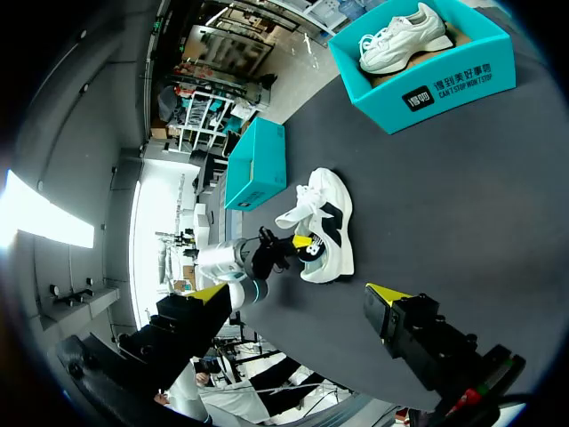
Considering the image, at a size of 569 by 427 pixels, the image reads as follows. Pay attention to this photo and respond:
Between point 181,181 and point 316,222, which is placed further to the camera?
point 181,181

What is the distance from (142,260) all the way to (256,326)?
4.239 metres

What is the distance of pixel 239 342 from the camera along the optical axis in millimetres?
1930

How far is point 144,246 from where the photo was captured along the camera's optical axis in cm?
328.4

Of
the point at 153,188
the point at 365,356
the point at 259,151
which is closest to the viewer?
the point at 365,356

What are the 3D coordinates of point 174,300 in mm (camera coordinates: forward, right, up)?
(66, -57, -37)

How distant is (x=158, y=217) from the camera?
3583 millimetres

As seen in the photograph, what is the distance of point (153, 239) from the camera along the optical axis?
3432mm

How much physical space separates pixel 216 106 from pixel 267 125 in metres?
3.104

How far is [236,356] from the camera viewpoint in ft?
11.239

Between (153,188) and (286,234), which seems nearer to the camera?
(286,234)

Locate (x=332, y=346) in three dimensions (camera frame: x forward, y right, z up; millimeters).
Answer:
(433, 96, -360)

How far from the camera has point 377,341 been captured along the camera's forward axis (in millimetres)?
332

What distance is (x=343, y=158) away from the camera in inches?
18.62

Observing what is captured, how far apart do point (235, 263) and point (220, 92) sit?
10.978ft

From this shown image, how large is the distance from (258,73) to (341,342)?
5.399 metres

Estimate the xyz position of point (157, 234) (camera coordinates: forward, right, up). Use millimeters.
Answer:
(1412, -1347, -148)

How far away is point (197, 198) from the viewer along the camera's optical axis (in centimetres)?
380.1

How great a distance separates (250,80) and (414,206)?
3.754 meters

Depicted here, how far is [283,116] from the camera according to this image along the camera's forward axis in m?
2.346

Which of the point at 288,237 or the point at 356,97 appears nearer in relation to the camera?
the point at 356,97

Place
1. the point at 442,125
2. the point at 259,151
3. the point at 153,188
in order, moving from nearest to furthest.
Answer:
the point at 442,125, the point at 259,151, the point at 153,188

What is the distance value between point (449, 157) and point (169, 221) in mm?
4852
